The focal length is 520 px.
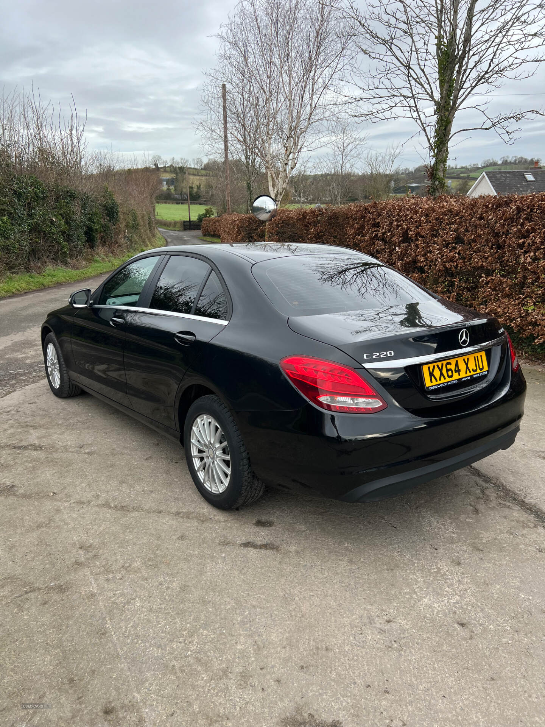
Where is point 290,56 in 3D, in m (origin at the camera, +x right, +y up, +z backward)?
(0.84, 14.59, -24.66)

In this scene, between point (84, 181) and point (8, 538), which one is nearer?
point (8, 538)

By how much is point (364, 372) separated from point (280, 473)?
68 centimetres

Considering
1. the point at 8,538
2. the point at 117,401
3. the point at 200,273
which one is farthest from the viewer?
the point at 117,401

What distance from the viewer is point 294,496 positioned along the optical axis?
130 inches

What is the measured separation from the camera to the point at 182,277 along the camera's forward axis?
11.6 feet

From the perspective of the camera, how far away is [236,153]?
31344mm

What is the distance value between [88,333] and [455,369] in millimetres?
3072

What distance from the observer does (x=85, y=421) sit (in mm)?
4590

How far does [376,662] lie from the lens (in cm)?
200

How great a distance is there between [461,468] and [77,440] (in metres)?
2.94

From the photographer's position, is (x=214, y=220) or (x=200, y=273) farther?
(x=214, y=220)

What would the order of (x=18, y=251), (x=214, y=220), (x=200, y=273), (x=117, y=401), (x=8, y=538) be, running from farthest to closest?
(x=214, y=220) > (x=18, y=251) > (x=117, y=401) > (x=200, y=273) > (x=8, y=538)

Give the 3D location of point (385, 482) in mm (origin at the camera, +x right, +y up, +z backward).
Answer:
(530, -559, -2436)

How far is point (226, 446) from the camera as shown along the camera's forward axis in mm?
2959

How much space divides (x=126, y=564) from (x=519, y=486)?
8.08ft

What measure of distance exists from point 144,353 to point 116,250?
19.9 meters

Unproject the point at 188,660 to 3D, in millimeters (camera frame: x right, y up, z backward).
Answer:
(-329, -1161, -2029)

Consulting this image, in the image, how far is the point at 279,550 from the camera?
272 cm

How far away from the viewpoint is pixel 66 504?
3.19m

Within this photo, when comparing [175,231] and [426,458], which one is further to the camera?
[175,231]

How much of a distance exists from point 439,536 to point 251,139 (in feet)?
91.1

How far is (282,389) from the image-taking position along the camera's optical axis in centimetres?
252
